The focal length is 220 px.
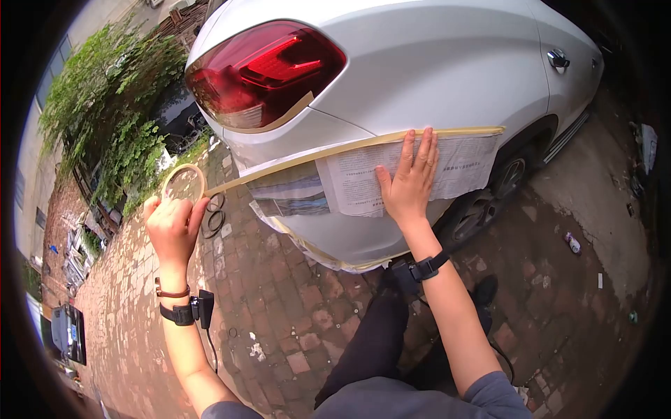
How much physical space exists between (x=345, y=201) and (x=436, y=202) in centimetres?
20.6

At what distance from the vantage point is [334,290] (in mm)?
1138

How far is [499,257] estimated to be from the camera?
3.399 feet

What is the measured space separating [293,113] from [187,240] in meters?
0.247

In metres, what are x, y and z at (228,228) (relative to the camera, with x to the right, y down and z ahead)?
(-0.975, 0.158, 1.624)

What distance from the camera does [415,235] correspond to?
364 millimetres

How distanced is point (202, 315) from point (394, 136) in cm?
45.6

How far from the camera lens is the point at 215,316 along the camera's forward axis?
1.225 meters

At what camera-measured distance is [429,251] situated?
1.154 ft

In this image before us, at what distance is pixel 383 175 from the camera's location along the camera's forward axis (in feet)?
1.205

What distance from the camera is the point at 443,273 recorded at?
0.339 m

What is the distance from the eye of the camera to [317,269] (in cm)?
124.0

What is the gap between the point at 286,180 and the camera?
38.3 centimetres

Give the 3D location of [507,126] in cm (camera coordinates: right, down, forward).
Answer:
(37.7, -19.3, 36.4)

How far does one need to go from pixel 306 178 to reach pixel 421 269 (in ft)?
0.863

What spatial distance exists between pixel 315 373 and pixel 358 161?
113.6cm

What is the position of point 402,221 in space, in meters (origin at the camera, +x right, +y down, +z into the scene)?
(0.106, 0.021, 0.380)
